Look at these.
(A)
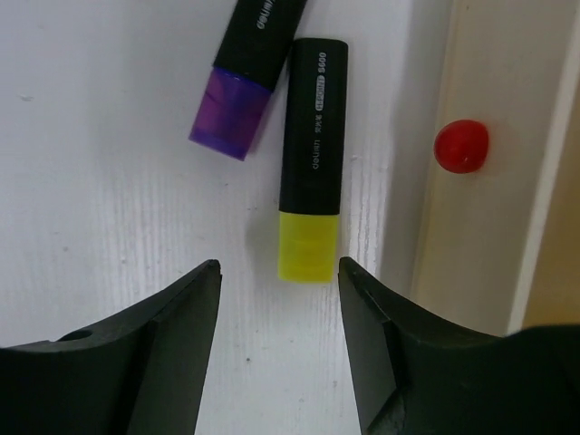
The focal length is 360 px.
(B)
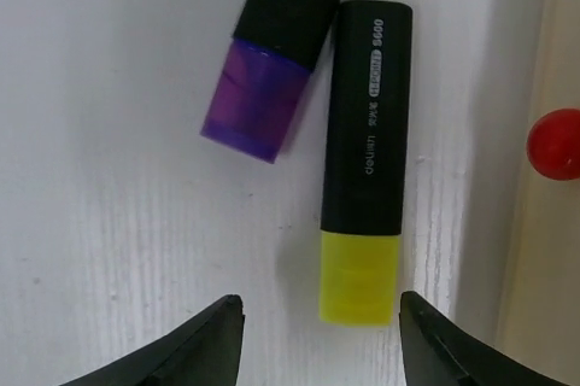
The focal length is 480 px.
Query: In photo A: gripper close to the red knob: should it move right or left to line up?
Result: Right.
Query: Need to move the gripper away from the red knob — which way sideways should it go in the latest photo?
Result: Left.
